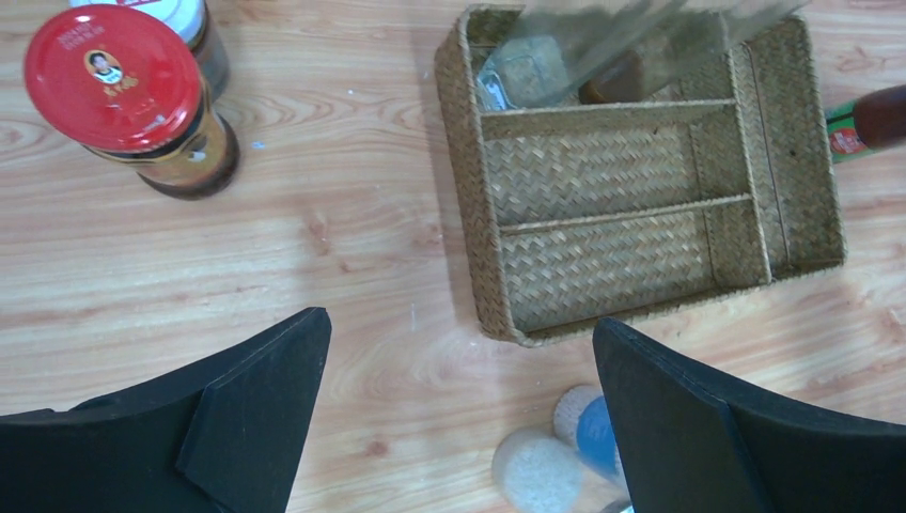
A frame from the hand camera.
- lateral correction for the white-lidded jar near [197, 27]: Left by 0.15 m.
- the red-lidded jar near [114, 80] L-R distance from jaws: Left by 0.15 m.
- the white-lidded jar near [197, 27] forward separation from the jaw tips along the tool axis: 0.18 m.
- the red-lidded jar near [114, 80] camera distance: 0.20 m.
